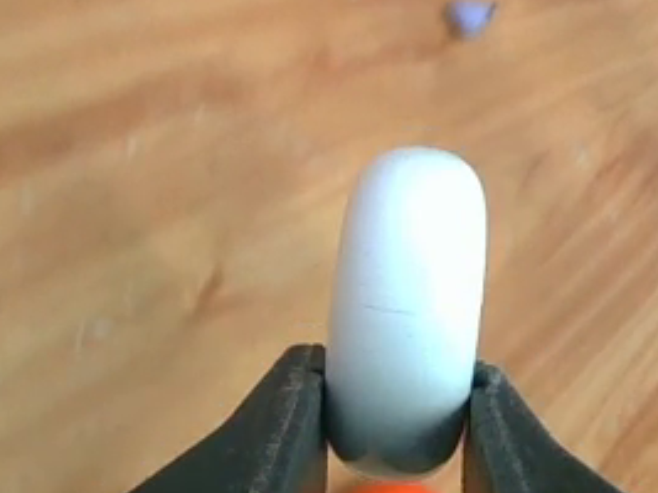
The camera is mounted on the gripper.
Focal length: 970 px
(1) What's the depth of the white charging case near column 407, row 304 in this frame in millimeters? Digits only.
Solution: 121
(2) What's the depth of the point at column 289, row 334 in this frame in millimeters? Digits only.
Solution: 311
(3) What's the depth of the point at column 496, row 289 in this frame in millimeters? Digits only.
Solution: 377
(4) What's the depth of the point at column 121, row 70 in this frame in millimeters? Digits only.
Solution: 306
